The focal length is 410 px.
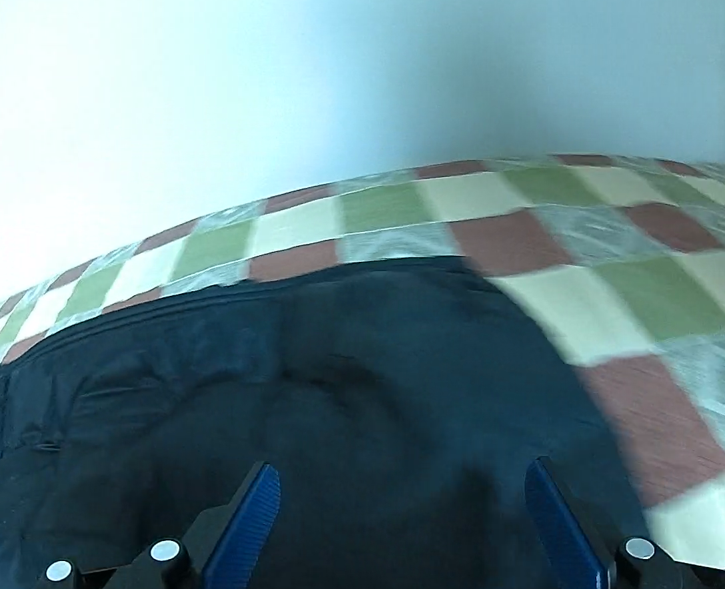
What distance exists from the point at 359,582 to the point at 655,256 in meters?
0.36

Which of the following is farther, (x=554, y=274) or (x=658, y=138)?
(x=658, y=138)

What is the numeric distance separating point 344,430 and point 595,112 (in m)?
0.60

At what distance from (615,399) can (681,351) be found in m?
0.07

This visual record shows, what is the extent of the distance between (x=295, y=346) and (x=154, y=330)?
0.421 feet

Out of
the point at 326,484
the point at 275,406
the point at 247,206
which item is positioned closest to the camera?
the point at 326,484

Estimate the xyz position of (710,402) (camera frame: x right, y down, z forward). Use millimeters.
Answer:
(214, 57, 178)

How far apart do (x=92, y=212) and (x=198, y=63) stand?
29.7 centimetres

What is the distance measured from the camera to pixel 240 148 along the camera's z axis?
54.7cm

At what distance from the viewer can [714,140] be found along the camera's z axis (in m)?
0.51

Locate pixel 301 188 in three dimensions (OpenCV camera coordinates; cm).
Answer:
(-8.7, -15.0, 56.1)

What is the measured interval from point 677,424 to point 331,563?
0.666 feet

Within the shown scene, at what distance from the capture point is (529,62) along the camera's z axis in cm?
48.5

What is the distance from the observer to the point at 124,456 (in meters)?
0.20

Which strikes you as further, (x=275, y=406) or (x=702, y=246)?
(x=702, y=246)

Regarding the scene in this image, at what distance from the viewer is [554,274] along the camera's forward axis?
308mm

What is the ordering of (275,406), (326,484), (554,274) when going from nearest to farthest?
1. (326,484)
2. (275,406)
3. (554,274)

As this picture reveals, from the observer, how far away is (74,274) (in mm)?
546

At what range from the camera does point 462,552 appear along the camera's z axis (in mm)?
133

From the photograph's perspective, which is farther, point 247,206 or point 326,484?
point 247,206

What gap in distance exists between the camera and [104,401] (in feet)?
0.80

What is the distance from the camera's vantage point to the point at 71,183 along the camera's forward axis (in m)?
0.55

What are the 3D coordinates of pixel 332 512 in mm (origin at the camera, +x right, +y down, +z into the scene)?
(-15, 93, 158)
